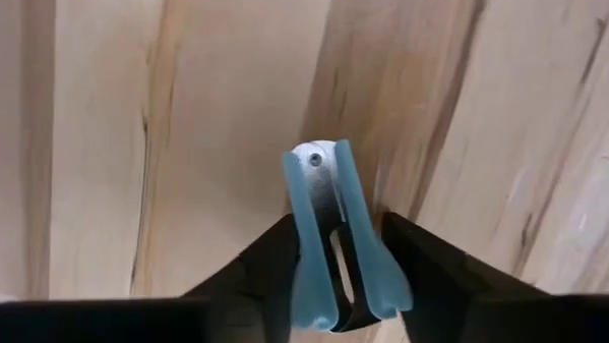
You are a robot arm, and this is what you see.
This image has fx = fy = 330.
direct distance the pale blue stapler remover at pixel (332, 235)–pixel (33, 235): 0.124 metres
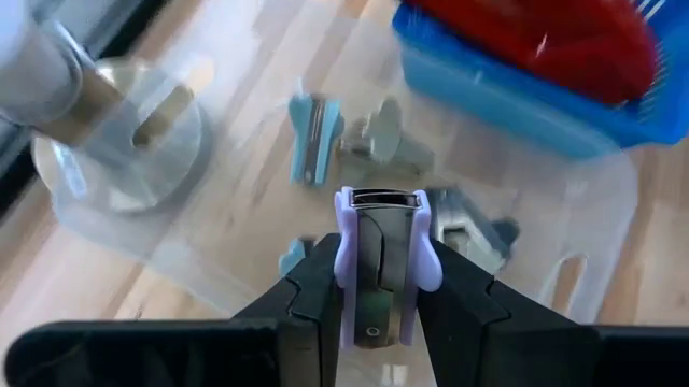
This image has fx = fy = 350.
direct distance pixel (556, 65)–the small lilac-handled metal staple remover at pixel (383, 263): 0.168 metres
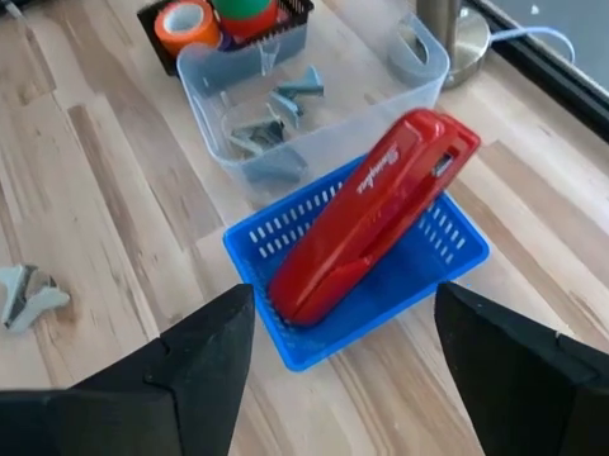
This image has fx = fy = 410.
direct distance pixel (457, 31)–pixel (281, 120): 0.186 metres
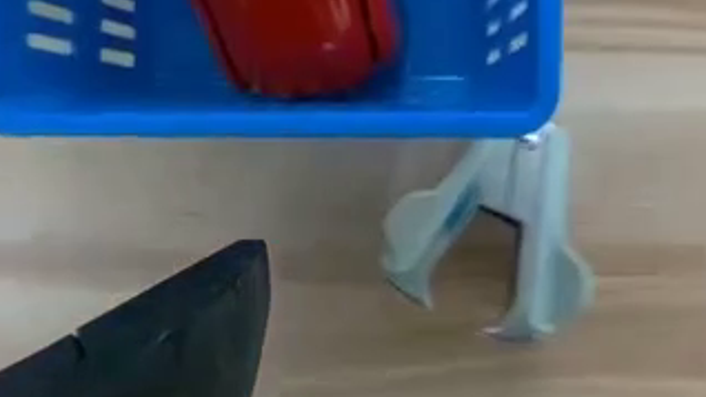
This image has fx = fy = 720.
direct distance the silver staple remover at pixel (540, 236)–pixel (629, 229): 0.031 metres
